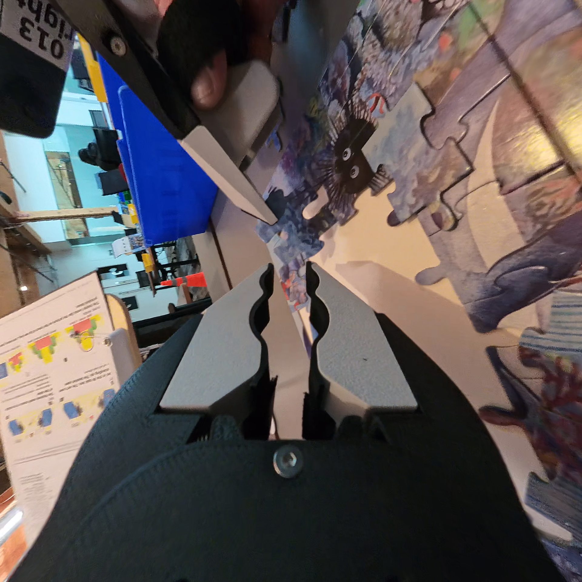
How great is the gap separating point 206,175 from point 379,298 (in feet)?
0.910

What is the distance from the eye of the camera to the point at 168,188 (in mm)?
303

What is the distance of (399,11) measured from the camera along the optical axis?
0.345ft

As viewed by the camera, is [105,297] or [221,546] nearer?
[221,546]

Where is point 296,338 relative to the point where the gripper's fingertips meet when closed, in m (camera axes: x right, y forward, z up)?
(0.006, 0.100, -0.065)

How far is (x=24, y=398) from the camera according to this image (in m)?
0.393

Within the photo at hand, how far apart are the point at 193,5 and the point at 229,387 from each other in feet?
0.494

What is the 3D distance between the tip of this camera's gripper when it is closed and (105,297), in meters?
0.341

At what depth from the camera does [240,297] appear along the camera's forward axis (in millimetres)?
103

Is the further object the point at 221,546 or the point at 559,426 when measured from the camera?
the point at 559,426

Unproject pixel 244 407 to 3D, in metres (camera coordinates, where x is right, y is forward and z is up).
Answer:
(-0.013, 0.070, -0.034)

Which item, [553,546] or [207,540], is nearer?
[207,540]

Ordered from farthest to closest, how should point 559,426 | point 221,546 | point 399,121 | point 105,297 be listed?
point 105,297, point 399,121, point 559,426, point 221,546

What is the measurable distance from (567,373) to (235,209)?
1.030 feet

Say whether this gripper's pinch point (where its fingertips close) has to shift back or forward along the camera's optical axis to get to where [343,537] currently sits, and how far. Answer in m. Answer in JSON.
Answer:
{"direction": "back", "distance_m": 0.112}

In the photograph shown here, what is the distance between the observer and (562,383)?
88mm

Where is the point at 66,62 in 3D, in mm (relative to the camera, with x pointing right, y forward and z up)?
(-137, 150, 140)

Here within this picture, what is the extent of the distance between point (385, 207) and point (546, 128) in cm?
6.3

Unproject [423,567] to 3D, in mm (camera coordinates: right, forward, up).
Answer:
(20, 37, -42)

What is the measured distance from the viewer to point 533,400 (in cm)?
9.7

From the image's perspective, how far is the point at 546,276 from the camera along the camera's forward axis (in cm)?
8.6

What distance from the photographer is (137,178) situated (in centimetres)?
26.5

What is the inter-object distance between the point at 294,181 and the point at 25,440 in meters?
0.573

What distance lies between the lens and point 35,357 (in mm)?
388

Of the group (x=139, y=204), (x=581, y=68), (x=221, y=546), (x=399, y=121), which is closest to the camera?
(x=221, y=546)

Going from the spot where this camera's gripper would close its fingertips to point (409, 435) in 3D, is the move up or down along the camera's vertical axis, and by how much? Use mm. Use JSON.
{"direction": "down", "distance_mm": 49}

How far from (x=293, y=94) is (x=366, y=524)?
223mm
